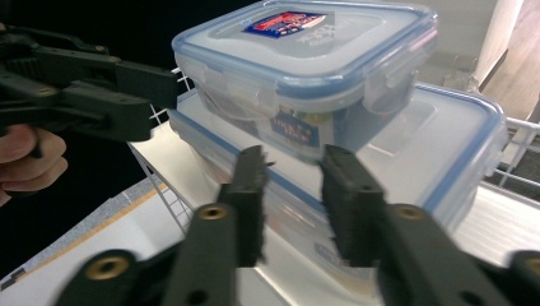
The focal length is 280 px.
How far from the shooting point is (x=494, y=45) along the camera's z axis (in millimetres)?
1418

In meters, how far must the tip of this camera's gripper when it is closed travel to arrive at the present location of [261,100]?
0.030

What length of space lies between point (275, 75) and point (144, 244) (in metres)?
0.445

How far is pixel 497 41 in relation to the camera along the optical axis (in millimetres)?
1420

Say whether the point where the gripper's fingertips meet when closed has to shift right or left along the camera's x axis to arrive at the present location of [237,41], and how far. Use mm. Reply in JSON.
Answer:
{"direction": "left", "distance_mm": 26}

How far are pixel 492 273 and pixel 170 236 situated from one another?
460 millimetres

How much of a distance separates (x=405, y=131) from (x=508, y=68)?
2115 mm

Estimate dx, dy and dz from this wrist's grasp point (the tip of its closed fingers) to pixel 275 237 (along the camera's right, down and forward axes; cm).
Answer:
(-0.5, 5.1, 7.5)

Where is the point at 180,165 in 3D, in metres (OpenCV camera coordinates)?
(-0.086, 0.012, 0.267)

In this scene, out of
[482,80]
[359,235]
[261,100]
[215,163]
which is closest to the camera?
[359,235]

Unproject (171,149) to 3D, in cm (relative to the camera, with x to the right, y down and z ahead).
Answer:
(-10.2, -0.3, 28.8)

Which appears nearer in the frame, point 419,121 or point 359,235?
point 359,235

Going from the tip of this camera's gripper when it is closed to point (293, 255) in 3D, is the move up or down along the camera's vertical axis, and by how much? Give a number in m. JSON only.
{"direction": "down", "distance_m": 0.059}

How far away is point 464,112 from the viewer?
0.524 feet

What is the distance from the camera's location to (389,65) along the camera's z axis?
10.1 centimetres

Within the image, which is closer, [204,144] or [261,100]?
[261,100]

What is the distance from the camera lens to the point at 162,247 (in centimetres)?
43.8

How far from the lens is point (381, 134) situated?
0.146m

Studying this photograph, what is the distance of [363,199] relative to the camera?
69mm

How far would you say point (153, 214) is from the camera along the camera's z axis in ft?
1.623

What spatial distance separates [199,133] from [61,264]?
440 millimetres

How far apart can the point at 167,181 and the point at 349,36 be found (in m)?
0.200

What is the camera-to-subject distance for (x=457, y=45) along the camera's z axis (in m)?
1.310

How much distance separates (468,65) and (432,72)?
16.4 cm

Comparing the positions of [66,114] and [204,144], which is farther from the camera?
[204,144]

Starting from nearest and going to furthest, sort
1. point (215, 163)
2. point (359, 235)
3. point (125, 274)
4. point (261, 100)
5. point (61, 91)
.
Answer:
1. point (125, 274)
2. point (359, 235)
3. point (261, 100)
4. point (61, 91)
5. point (215, 163)

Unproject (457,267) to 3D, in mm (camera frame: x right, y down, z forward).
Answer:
(35, 21, 51)
